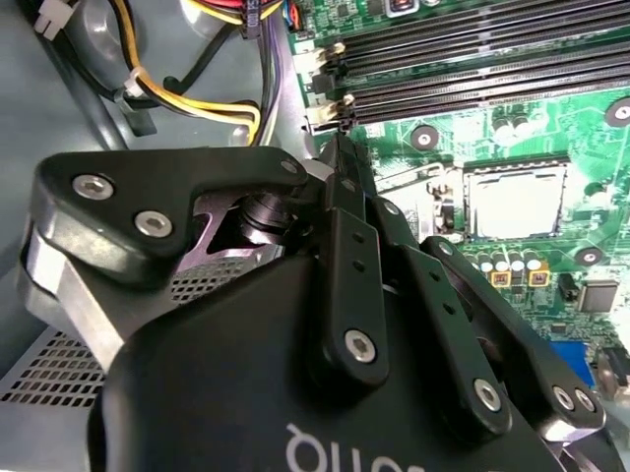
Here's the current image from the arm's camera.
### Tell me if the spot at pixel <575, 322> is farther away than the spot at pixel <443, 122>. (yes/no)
yes

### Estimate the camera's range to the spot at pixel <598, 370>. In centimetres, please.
about 23.4 cm

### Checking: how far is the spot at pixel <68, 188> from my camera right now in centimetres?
about 7.0 cm

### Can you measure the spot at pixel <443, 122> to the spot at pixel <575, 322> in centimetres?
about 14.9 cm

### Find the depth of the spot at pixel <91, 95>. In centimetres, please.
about 19.4 cm

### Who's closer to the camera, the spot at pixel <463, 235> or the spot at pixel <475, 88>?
the spot at pixel <475, 88>

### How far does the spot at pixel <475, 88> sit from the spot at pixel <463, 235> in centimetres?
about 7.5 cm

